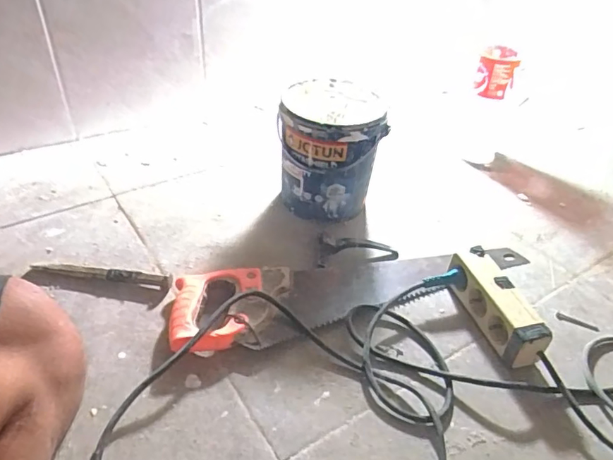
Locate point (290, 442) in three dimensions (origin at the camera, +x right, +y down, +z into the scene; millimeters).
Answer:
(-16, 214, 505)

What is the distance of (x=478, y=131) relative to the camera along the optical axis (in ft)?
4.195

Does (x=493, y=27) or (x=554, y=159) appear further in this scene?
(x=554, y=159)

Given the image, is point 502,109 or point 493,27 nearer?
point 493,27

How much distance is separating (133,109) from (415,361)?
0.684 meters

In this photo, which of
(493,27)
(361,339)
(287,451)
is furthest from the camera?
(493,27)

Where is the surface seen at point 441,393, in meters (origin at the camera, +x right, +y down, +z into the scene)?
(0.151, 0.182, 0.557)

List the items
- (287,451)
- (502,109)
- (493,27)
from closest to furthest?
(287,451), (493,27), (502,109)

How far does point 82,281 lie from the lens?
2.104ft

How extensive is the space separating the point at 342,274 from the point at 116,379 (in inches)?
12.28

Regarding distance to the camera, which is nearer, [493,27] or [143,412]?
[143,412]

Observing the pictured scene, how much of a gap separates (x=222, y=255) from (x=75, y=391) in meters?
0.312

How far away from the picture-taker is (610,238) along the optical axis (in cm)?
80.7

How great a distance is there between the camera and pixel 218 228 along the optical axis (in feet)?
2.471

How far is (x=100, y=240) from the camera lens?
713 mm

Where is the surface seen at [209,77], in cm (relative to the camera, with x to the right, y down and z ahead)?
(-19.4, -30.6, 100.3)

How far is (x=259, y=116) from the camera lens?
42.57 inches

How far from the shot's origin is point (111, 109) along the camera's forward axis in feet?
3.008

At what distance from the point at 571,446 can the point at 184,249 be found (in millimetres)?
527

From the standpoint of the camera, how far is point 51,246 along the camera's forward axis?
27.39 inches

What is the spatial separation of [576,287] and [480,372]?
240 mm

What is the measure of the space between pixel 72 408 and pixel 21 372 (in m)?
0.062

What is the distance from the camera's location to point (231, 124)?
106.1 centimetres
